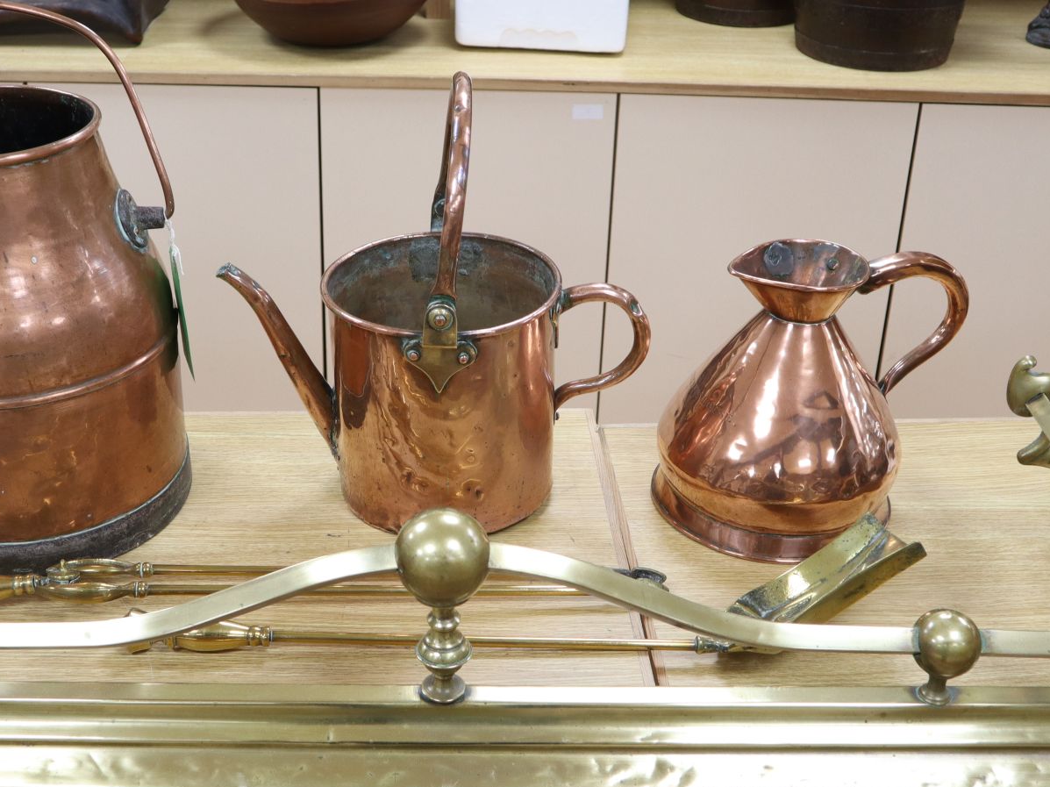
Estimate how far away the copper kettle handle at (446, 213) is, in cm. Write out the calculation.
Edge pixels: (452, 81), (456, 372)
Actual size ≈ 20.1 cm
Size in pixels = √((456 − 452)² + (372 − 81)²) = 291 px
Focal length ≈ 1350 px
Depth = focal length × actual size / size in pixels = 1350 × 20.1 / 291 = 93.2 cm
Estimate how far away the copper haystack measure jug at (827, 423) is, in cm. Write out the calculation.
Edge pixels: (858, 254), (738, 557)
Actual size ≈ 25.4 cm
Size in pixels = √((858 − 738)² + (557 − 254)²) = 326 px
Depth = focal length × actual size / size in pixels = 1350 × 25.4 / 326 = 105.2 cm
